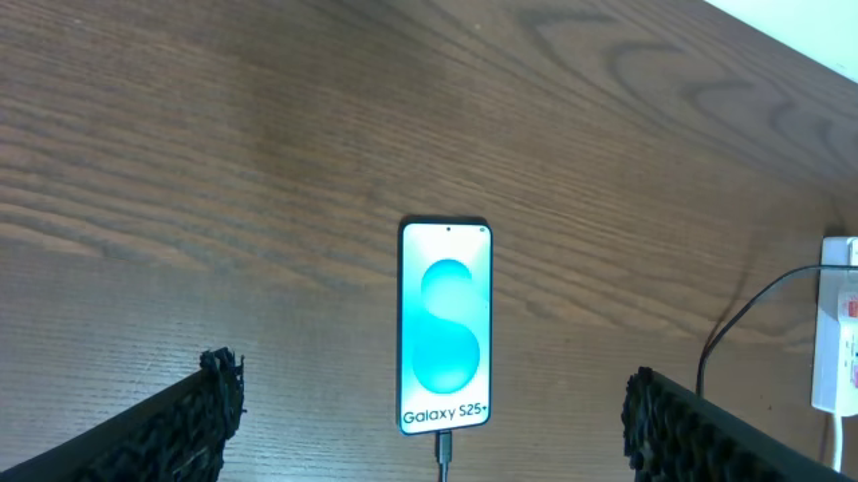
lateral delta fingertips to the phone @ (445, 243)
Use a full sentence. For the fingers to line up with the phone @ (445, 243), the hand should shift 10mm to the right.
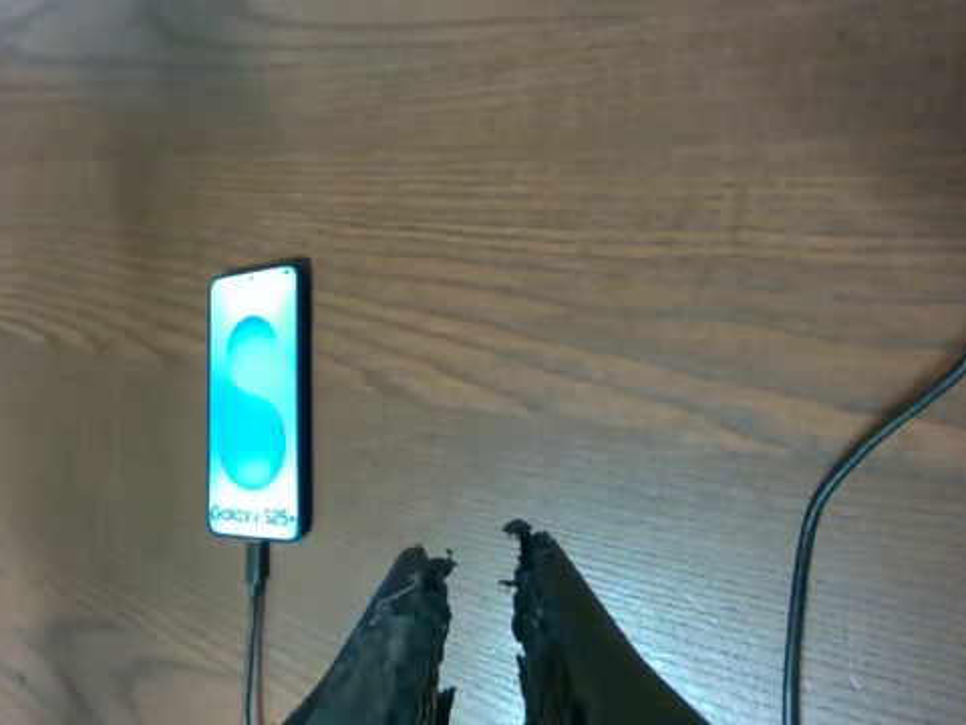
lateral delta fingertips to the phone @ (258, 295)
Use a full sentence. For the fingers to line up with the phone @ (258, 295), the hand should shift 120mm to the left.
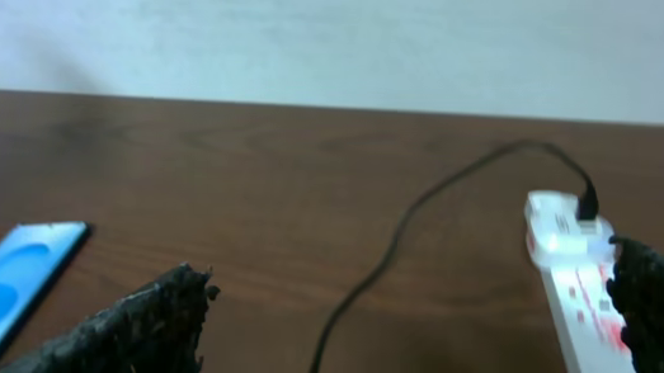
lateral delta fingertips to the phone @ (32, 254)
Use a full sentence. For the fingers to line up with the phone @ (32, 254), the hand should shift 340mm to the left.
